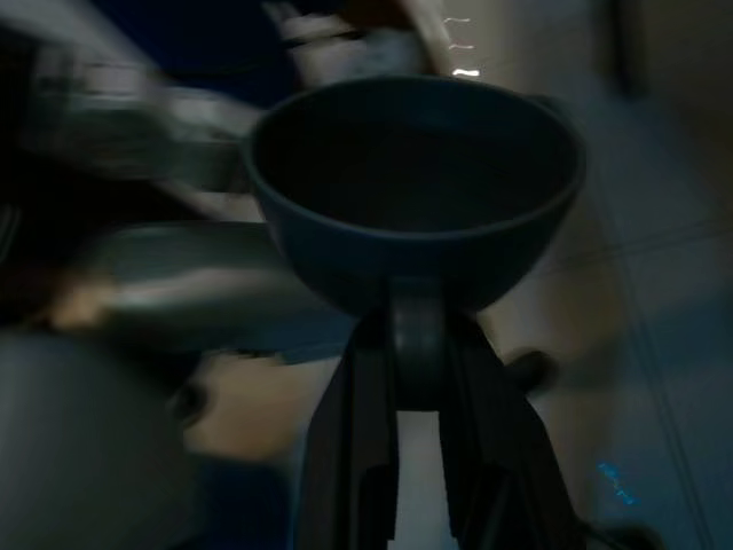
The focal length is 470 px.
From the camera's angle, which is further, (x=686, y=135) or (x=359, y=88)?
(x=686, y=135)

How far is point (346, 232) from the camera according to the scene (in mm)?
93

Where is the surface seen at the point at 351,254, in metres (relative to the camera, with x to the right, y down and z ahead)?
(-0.003, -0.002, 0.097)

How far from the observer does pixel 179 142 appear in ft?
0.876

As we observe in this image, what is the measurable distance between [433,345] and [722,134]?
93.8 cm

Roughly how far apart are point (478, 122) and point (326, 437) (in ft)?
0.386

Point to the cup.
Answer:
[412, 183]

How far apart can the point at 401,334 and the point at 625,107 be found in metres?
0.939

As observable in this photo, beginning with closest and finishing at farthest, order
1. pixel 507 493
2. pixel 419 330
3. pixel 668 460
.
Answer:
pixel 507 493 < pixel 419 330 < pixel 668 460

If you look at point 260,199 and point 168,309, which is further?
point 168,309

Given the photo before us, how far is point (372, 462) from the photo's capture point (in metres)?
0.066

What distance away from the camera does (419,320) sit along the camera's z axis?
0.089m

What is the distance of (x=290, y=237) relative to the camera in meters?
0.107

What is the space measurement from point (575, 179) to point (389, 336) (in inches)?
2.36

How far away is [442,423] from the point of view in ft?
0.292

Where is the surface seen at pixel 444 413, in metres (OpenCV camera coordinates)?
(0.015, 0.028, 0.087)

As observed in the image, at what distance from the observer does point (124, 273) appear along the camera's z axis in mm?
256

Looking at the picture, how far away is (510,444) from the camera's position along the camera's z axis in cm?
7.0
